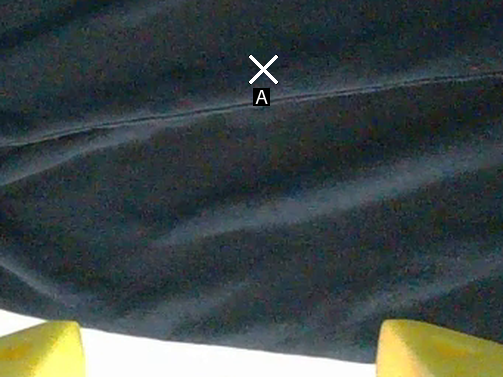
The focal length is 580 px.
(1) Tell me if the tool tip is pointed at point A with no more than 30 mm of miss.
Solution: Yes
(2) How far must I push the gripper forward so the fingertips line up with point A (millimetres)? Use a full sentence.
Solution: The forward distance from the fingertips along the approach axis to point A is 140 mm.
